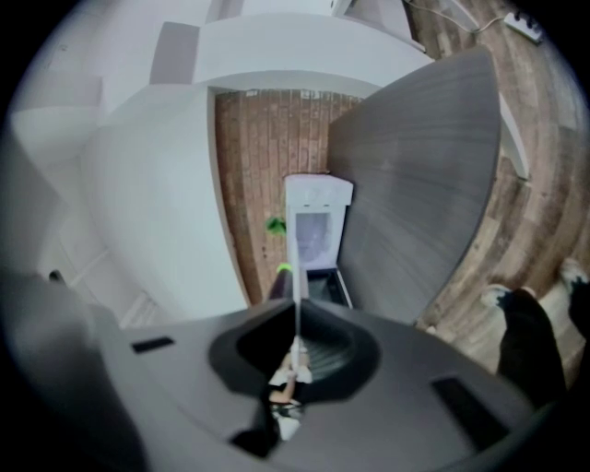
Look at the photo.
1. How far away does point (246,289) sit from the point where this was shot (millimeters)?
~1276 mm
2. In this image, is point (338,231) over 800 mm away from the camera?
no
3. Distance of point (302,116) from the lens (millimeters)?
~649 mm
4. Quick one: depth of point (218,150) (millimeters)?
~702 mm
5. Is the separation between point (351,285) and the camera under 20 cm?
no
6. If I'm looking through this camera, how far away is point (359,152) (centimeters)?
~41.3 cm
